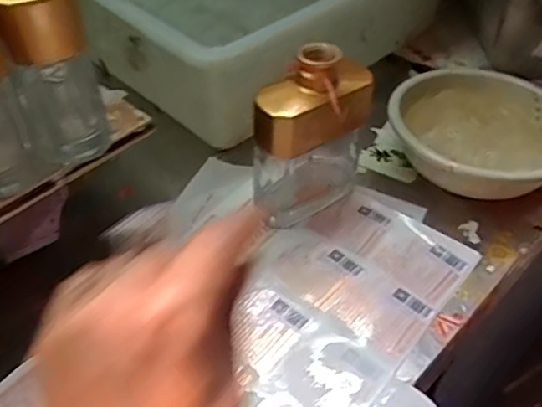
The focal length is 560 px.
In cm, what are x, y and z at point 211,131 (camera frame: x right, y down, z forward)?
(-6.6, -7.9, 62.3)

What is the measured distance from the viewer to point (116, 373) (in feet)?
0.572

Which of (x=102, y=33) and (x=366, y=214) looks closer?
(x=366, y=214)

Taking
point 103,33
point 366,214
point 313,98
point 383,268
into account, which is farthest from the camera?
point 103,33

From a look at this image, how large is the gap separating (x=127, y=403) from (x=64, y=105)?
0.314 metres

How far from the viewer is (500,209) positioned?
56.6 centimetres

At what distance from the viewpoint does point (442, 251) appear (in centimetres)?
52.9

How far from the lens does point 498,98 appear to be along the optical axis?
2.090ft

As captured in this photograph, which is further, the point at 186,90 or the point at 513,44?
the point at 513,44

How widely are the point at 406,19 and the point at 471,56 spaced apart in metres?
0.102

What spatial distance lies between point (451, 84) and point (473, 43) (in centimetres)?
12.8

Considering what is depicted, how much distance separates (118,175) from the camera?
0.711 metres

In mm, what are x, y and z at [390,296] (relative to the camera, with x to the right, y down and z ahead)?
(105, 82, 497)

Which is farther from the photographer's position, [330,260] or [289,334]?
[330,260]

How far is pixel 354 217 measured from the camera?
56.4 cm

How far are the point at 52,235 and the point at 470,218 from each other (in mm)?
417

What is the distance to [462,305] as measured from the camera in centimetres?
49.4

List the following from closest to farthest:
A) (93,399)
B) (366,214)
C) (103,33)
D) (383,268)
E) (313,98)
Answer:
(93,399)
(313,98)
(383,268)
(366,214)
(103,33)

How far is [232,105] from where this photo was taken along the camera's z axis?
0.581 metres

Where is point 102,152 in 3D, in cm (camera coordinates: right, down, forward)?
(-13.5, -4.1, 45.1)

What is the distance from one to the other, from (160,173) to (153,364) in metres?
0.545

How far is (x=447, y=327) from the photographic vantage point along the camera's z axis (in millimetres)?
478

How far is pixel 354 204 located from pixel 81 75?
291mm
